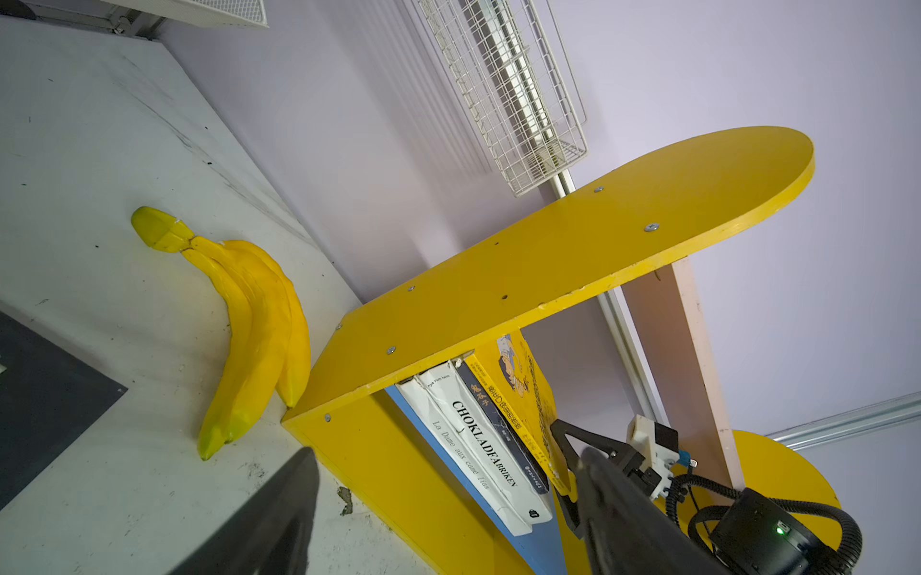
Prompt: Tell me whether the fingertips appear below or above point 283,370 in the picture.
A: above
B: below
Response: B

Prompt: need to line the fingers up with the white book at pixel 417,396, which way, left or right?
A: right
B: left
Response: B

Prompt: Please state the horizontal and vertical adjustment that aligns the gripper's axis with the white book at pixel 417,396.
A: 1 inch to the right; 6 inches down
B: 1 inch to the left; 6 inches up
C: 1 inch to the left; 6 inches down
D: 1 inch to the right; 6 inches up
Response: C

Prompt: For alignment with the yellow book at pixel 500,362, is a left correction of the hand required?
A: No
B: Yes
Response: A

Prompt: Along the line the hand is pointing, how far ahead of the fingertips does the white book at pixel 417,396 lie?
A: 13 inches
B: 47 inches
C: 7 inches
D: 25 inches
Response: C

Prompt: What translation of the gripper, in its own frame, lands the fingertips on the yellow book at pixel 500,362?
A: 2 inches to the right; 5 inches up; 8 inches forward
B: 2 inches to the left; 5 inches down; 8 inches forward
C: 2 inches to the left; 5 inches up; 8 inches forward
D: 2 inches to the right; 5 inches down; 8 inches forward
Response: D

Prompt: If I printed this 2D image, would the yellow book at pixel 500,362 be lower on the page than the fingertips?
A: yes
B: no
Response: B

